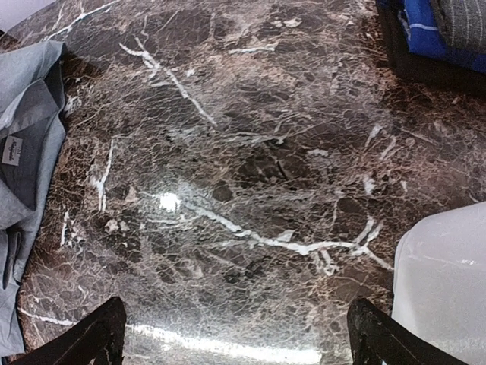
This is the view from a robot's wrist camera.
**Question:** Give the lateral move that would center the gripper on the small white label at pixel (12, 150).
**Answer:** 23.2 cm to the left

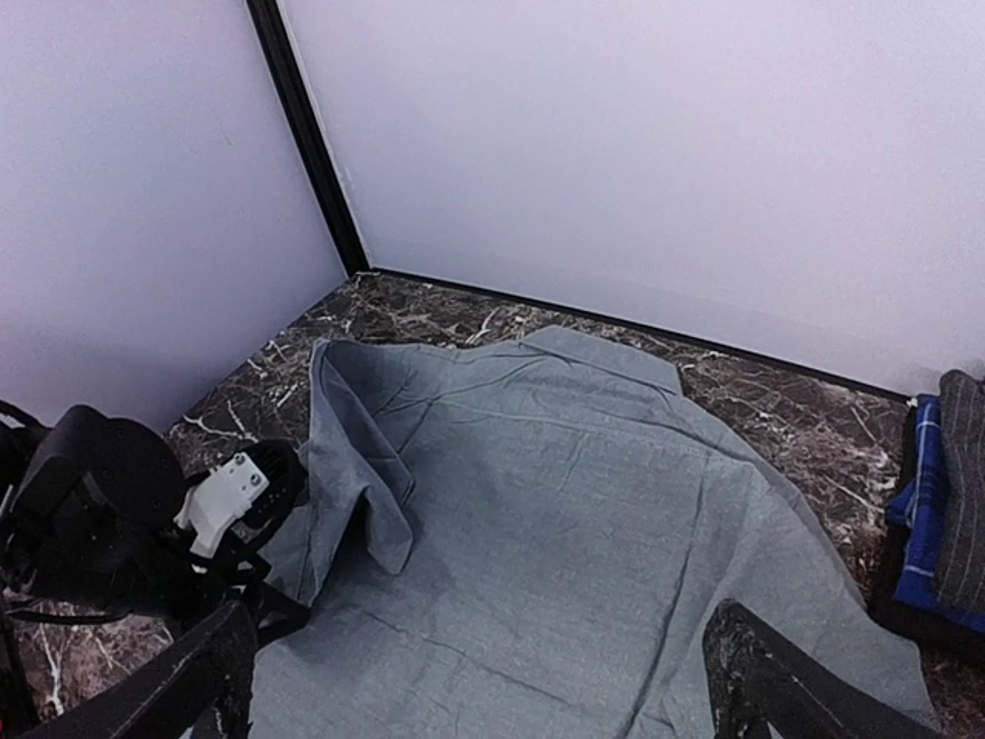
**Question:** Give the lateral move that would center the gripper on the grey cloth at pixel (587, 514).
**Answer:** 8.2 cm to the right

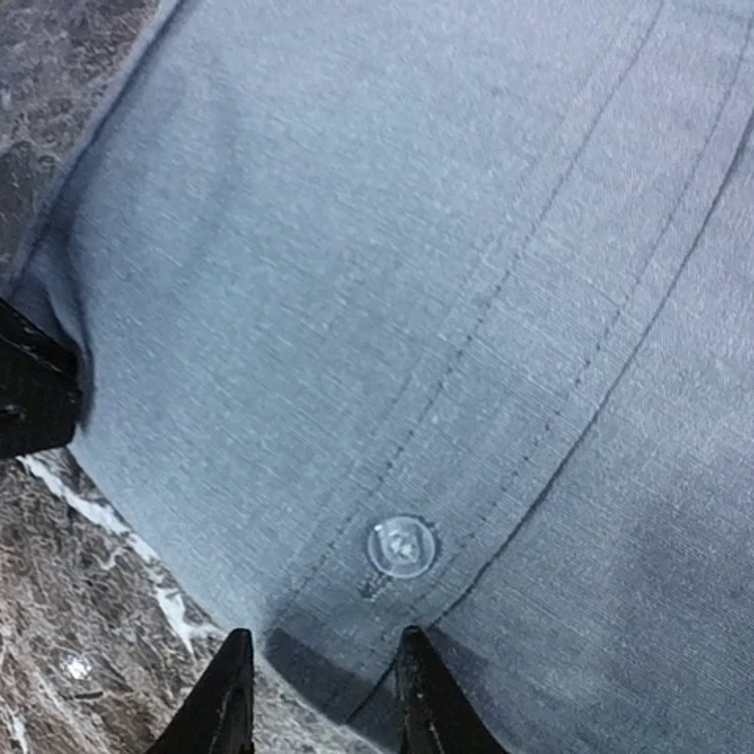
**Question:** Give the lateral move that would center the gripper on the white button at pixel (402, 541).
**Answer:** 1.4 cm to the right

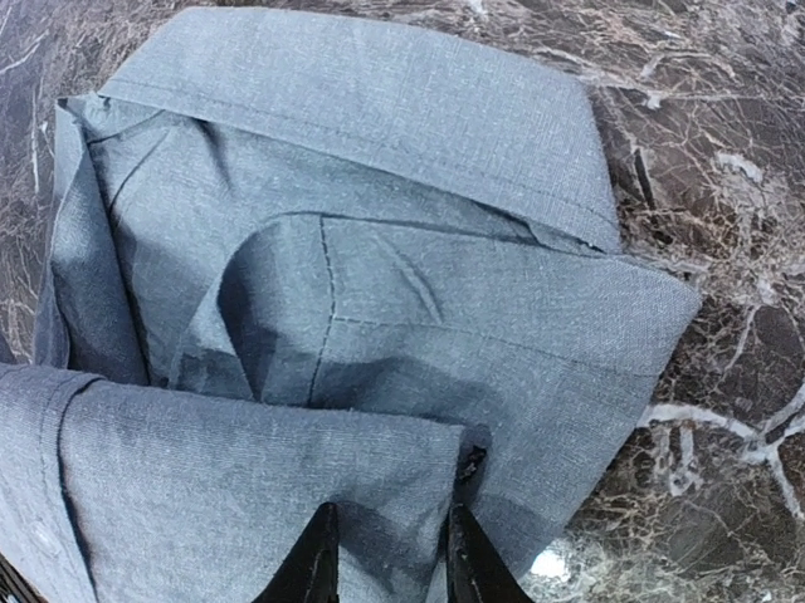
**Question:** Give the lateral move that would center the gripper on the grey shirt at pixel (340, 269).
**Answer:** 1.3 cm to the left

